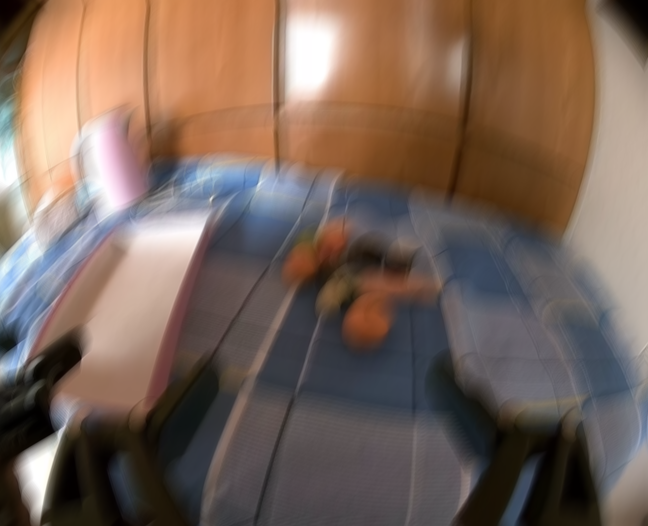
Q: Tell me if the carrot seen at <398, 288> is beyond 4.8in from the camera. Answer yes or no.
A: yes
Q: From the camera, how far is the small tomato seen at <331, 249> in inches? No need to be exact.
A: 13in
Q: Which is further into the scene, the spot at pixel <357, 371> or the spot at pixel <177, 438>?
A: the spot at pixel <357, 371>
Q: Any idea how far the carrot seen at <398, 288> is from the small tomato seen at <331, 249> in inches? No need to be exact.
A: 4in
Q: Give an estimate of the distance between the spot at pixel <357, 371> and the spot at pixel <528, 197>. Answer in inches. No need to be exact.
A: 24in
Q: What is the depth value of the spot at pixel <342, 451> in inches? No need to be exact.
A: 5in
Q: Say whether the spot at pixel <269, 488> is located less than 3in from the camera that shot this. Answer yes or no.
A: no
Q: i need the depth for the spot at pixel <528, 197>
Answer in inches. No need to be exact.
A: 19in
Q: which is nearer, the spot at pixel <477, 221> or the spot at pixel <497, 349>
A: the spot at pixel <497, 349>
